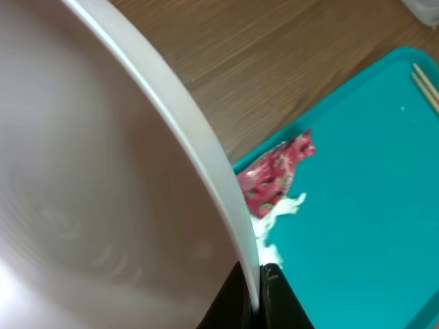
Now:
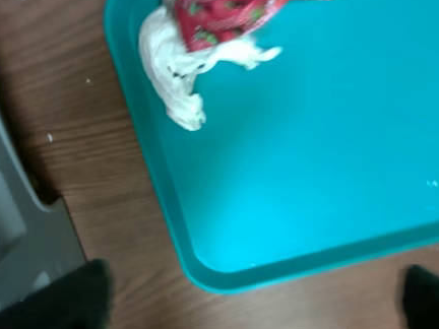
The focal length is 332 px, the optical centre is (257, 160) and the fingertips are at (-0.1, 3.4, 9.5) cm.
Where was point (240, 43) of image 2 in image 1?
[283, 200]
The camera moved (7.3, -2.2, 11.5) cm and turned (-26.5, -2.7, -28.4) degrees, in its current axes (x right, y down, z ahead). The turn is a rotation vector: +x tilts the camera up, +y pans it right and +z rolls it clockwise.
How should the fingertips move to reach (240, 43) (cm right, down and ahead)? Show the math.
Match in image 1: (283, 200)
Lens distortion: small
Corrected for the turn = (283, 200) rotated by (26.5, 2.7, 28.4) degrees = (316, 61)
Shift in x = 316 - 240 = 76 px
Pixels from centre = 316 - 257 = 59 px
Depth = (focal length * move right - pixels from centre * move ahead) / shift = (332 * 7.3 - 59 * 11.5) / 76 = (2423.6 - 678.5) / 76 = 1745.1 / 76 = 23.0 cm
Right of the camera = (x - centre x) * depth / focal length = (240 - 257) * 23.0 / 332 = -1.2 cm
Down from the camera = (y - centre y) * depth / focal length = (43 - 160) * 23.0 / 332 = -8.1 cm
Offset = (right, down, depth) - fingertips = (-1.2, -8.1, 23.0) - (-0.1, 3.4, 9.5) = (-1.1, -11.5, 13.5) cm
Between the fingers? no
